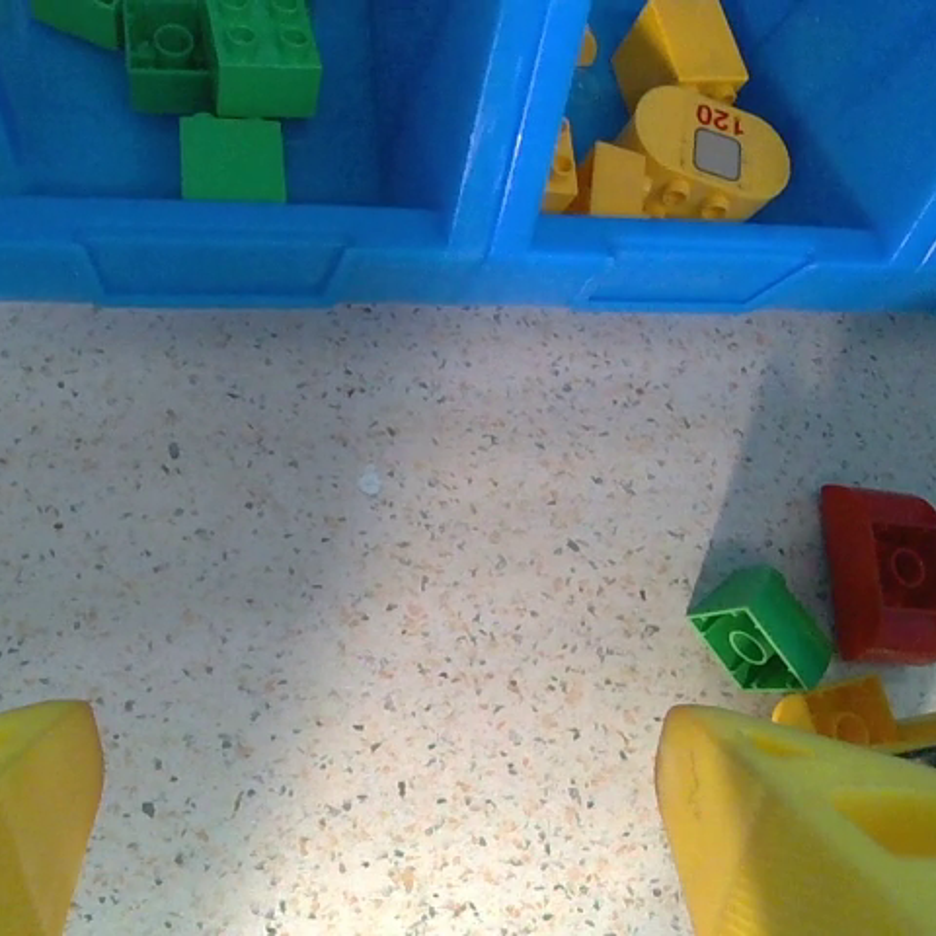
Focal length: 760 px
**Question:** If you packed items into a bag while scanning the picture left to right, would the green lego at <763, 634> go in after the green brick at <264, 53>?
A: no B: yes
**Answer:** B: yes

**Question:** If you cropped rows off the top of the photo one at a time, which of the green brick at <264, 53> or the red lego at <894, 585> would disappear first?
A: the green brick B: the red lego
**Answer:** A: the green brick

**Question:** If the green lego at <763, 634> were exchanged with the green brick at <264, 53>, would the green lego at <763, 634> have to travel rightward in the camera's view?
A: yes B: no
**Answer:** B: no

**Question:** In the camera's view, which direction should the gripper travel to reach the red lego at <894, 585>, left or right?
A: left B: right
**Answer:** B: right

